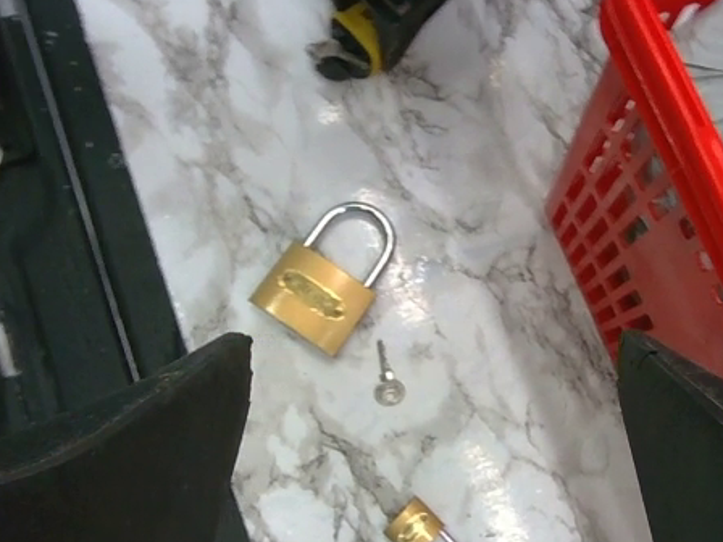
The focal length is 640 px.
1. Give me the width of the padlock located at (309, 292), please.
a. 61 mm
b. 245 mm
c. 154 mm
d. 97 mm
a
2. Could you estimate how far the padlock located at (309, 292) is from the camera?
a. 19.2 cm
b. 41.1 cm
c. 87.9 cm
b
